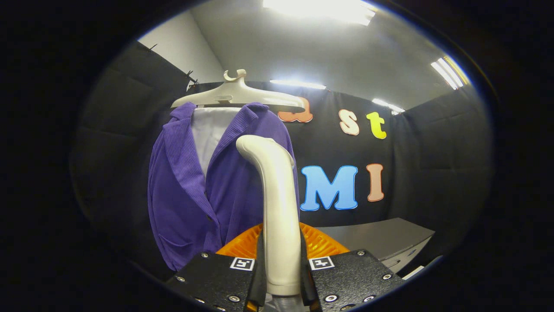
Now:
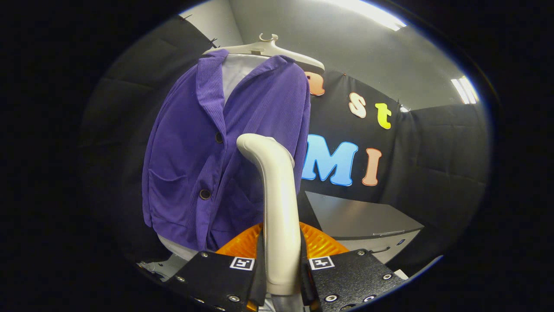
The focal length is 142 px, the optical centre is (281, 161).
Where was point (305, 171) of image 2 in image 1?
[307, 204]
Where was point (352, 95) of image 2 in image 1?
[341, 113]
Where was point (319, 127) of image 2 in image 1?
[313, 157]
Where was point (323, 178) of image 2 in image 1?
[327, 207]
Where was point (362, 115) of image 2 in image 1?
[356, 132]
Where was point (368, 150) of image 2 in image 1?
[368, 166]
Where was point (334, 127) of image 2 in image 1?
[328, 152]
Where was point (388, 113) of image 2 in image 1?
[381, 121]
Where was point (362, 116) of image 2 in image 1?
[355, 133]
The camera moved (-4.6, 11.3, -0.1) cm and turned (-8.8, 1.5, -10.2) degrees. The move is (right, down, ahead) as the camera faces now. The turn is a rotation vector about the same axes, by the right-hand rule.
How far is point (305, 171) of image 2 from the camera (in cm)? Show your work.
In image 1: (307, 204)
Lens distortion: too large to triangulate
Estimated depth: about 81.7 cm
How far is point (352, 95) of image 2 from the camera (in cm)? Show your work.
In image 1: (341, 113)
Lens distortion: too large to triangulate
Estimated depth: about 88.9 cm
